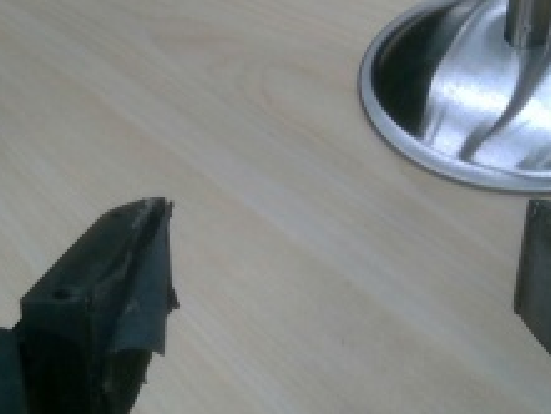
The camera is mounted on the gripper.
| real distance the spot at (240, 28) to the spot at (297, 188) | 0.13m |
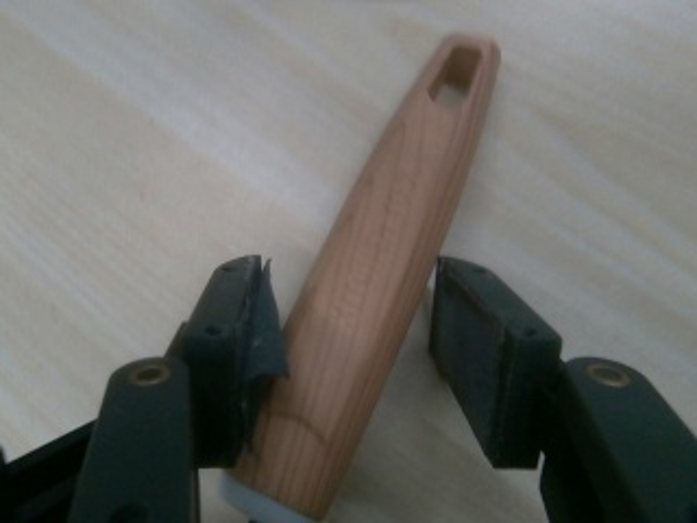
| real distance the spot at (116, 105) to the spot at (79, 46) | 0.03m |
